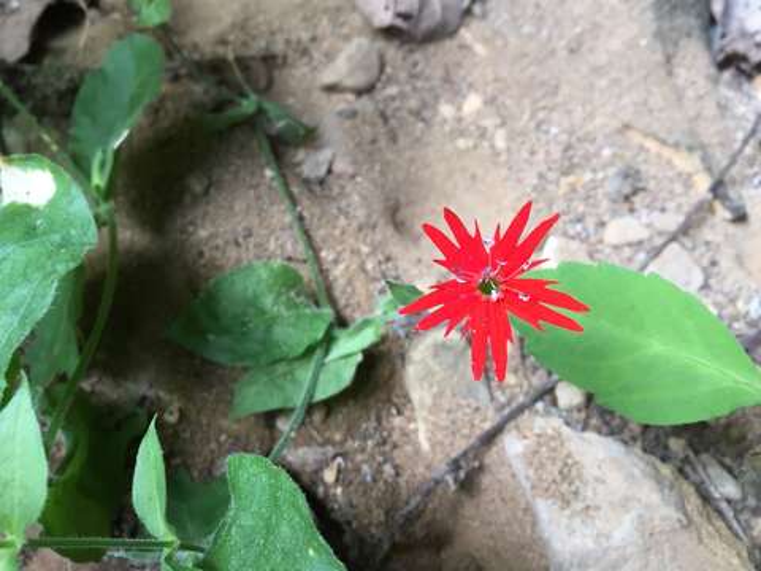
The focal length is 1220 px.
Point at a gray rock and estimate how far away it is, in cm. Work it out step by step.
Pixel: (439, 384)
Endpoints: (436, 448), (439, 332)
Size in the image = √((439 - 436)² + (448 - 332)²) = 116 px
Physical size ≈ 3.0 cm
Distance = focal length · physical size / size in the image = 1220 · 3.0 / 116 = 31.6 cm
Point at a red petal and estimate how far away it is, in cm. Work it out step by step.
Pixel: (498, 338)
Endpoints: (497, 303), (501, 379)
Size in the image = √((501 - 497)² + (379 - 303)²) = 76 px
Physical size ≈ 1.6 cm
Distance = focal length · physical size / size in the image = 1220 · 1.6 / 76 = 25.7 cm
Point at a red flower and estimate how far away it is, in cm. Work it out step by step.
Pixel: (492, 287)
Endpoints: (447, 208), (503, 379)
Size in the image = √((503 - 447)² + (379 - 208)²) = 180 px
Physical size ≈ 3.9 cm
Distance = focal length · physical size / size in the image = 1220 · 3.9 / 180 = 26.4 cm
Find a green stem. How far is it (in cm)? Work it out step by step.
Pixel: (316, 283)
Endpoints: (259, 124), (281, 454)
Size in the image = √((281 - 259)² + (454 - 124)²) = 331 px
Physical size ≈ 9.3 cm
Distance = focal length · physical size / size in the image = 1220 · 9.3 / 331 = 34.3 cm
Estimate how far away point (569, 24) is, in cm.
37.0
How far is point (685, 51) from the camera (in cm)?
36.1
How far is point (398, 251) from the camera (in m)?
0.344
